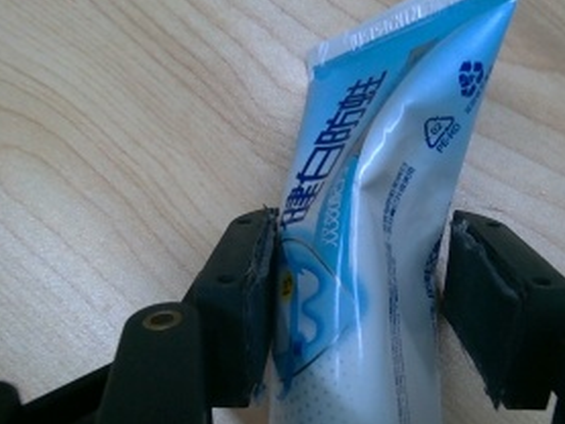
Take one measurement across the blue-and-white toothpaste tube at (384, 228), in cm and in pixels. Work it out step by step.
Actual span ≈ 3.1 cm
Endpoints: (282, 212), (440, 237)
Apparent span = √((440 - 282)² + (237 - 212)²) = 160 px
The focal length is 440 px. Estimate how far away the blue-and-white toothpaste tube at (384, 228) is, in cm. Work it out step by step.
Distance from the camera = focal length · actual span / apparent span = 440 · 3.1 / 160 = 8.5 cm
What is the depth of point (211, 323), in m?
0.069
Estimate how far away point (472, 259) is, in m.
0.085
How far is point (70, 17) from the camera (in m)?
0.122
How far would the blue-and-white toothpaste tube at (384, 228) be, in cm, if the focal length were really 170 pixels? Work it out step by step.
Distance from the camera = focal length · actual span / apparent span = 170 · 3.1 / 160 = 3.3 cm
